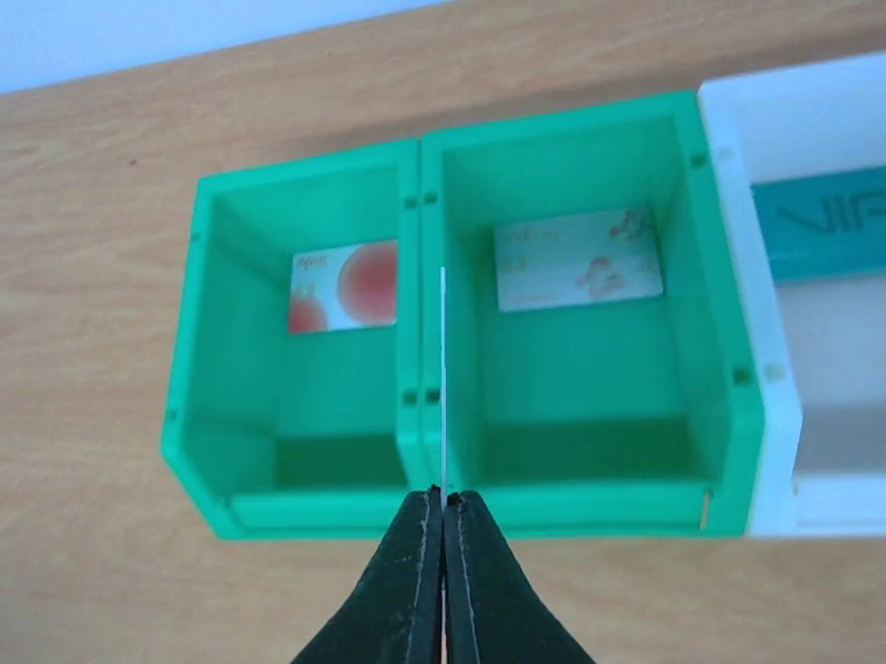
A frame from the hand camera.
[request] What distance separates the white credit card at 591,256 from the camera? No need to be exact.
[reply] 29 cm
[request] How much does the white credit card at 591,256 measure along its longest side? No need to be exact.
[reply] 9 cm
